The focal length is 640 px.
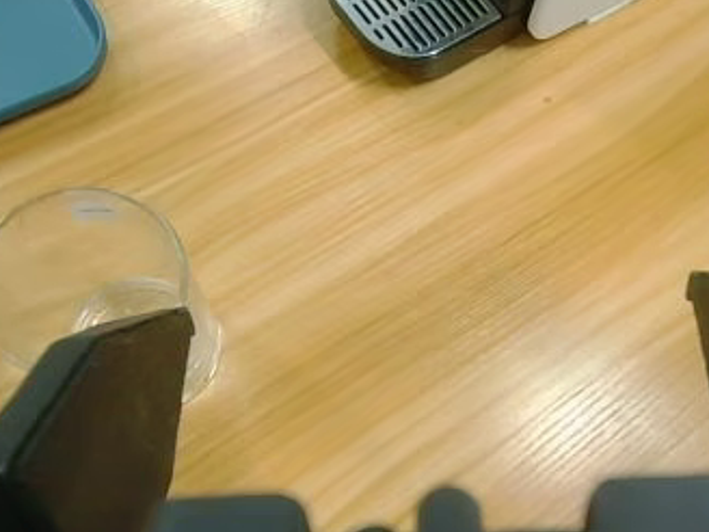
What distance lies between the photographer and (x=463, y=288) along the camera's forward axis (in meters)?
0.34

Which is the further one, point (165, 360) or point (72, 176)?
point (72, 176)

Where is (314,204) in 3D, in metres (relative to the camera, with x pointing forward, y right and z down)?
(0.353, -0.020, -0.032)

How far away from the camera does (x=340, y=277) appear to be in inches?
13.22

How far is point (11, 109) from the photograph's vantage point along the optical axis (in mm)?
357

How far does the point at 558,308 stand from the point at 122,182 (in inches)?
9.25

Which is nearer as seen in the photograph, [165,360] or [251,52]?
[165,360]

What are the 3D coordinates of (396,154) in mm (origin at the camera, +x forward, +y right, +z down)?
(367, 24, -61)

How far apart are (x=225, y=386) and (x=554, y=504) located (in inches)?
6.65

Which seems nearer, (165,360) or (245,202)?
(165,360)

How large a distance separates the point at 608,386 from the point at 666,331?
0.05 metres

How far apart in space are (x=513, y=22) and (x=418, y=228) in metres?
0.14

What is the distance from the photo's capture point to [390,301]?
0.33m

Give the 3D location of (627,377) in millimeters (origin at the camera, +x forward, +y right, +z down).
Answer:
(317, 142, 57)

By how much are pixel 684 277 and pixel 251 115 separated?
25.4 centimetres

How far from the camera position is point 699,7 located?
1.375 feet

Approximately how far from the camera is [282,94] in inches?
14.93

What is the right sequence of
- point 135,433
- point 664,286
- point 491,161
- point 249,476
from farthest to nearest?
point 491,161 > point 664,286 > point 249,476 > point 135,433

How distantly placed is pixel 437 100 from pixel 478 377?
0.540ft

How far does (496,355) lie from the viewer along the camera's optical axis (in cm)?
32.0

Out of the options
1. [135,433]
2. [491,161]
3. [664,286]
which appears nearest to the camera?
[135,433]

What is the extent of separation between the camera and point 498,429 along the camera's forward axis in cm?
30.5

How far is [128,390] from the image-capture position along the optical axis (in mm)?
100
